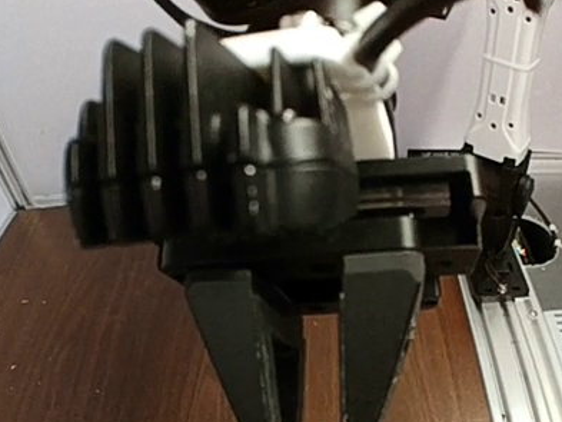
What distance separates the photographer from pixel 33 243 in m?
0.702

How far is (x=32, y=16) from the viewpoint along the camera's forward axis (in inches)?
24.78

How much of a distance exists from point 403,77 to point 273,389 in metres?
0.620

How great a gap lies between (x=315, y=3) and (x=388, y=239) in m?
0.084

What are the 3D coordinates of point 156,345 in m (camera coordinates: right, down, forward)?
(-0.141, 0.148, 0.514)

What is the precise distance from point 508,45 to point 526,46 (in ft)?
0.057

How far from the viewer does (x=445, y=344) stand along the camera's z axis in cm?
46.9

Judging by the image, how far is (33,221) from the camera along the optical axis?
75.3 cm

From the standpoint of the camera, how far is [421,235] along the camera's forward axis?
0.430 feet

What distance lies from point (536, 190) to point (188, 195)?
28.17 inches

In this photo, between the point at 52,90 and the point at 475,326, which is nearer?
the point at 475,326

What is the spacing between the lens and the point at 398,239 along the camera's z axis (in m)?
0.116

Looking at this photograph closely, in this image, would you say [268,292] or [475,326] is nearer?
[268,292]

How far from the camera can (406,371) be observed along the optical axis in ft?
1.478

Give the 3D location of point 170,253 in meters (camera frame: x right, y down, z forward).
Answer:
(-0.030, 0.011, 0.130)

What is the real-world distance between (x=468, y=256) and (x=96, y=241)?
0.371 feet

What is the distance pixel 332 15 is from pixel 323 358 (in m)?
0.389

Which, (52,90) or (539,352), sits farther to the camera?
(52,90)

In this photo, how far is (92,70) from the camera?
0.681m

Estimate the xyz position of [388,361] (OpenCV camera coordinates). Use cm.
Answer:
(2.6, 3.7, 11.2)

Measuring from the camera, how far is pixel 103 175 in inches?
2.01

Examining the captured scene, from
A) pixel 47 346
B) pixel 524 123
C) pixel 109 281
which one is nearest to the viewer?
pixel 524 123

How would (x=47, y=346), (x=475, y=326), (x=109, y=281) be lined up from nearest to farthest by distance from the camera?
(x=475, y=326) < (x=47, y=346) < (x=109, y=281)
